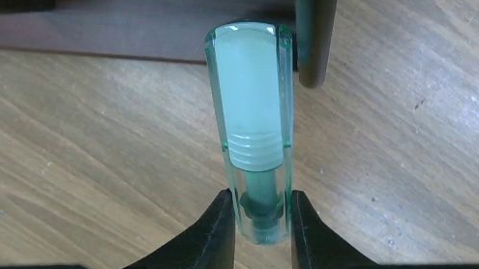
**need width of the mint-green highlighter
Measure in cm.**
Roughly 2.4 cm.

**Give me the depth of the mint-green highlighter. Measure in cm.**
Roughly 11.0 cm.

